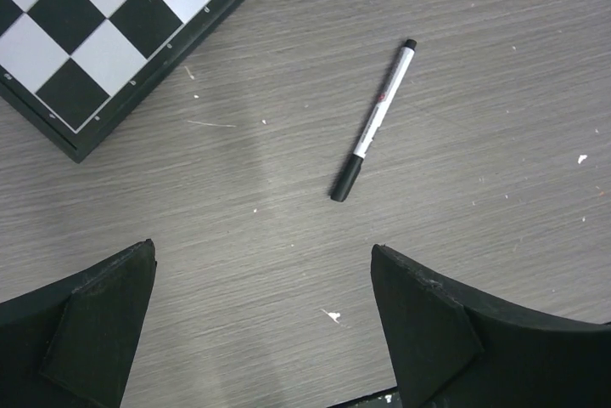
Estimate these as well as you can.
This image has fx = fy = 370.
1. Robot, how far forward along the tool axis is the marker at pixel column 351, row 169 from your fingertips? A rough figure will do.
5 in forward.
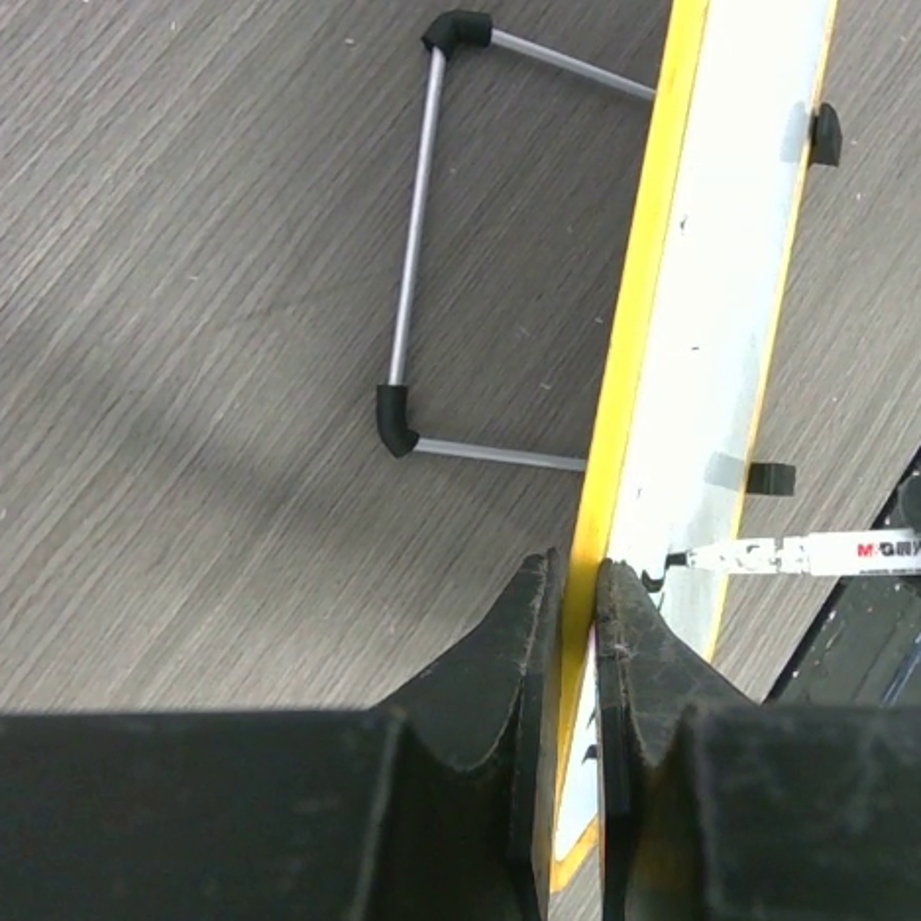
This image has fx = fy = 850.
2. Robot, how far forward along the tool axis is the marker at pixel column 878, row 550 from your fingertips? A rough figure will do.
1 in forward.
